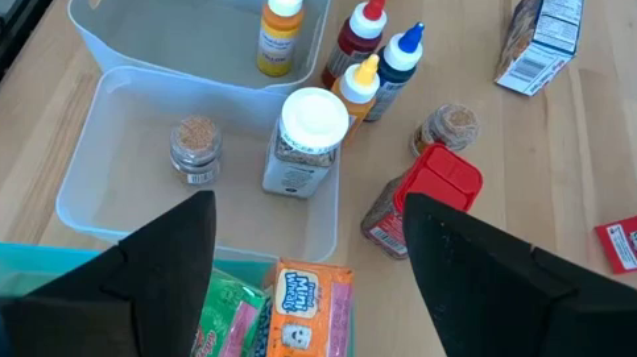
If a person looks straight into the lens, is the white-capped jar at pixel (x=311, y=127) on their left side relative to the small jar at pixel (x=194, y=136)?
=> yes
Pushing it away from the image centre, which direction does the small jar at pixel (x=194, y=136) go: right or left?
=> left
